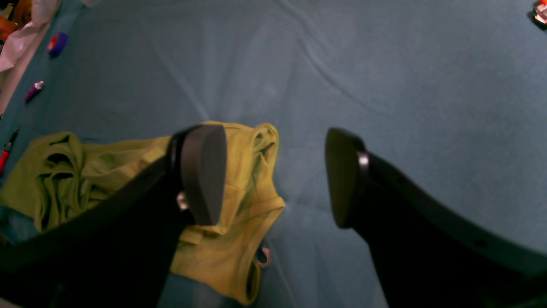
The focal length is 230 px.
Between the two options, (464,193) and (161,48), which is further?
(161,48)

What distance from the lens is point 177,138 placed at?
3.33 inches

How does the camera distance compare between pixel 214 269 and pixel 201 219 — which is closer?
pixel 201 219

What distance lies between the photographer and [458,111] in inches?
6.87

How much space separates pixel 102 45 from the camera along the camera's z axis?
0.405 m

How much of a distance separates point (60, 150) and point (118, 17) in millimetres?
280

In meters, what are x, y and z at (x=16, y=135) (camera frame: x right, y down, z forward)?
(-0.497, -0.037, 0.442)

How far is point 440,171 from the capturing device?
0.168 meters

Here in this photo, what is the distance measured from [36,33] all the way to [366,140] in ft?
2.639

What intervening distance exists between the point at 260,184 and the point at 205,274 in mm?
90

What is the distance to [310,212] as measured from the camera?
192 mm

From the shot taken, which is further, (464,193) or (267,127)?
(267,127)

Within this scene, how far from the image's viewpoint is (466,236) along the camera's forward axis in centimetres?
5.3

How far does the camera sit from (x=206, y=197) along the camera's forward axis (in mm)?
86

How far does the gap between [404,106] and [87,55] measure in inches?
20.21

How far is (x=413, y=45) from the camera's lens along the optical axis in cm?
20.0

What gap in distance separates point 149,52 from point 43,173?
8.07 inches

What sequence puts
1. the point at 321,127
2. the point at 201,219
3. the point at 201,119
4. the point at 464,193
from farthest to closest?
the point at 201,119 → the point at 321,127 → the point at 464,193 → the point at 201,219

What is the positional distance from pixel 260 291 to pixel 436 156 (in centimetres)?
17.1

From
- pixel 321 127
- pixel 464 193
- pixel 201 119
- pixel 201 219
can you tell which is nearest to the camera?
pixel 201 219

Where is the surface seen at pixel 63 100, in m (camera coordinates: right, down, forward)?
(-0.370, -0.095, 0.406)

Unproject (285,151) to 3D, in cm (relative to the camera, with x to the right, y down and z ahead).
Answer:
(1.0, -0.3, 21.5)

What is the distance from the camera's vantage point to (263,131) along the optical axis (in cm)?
20.1
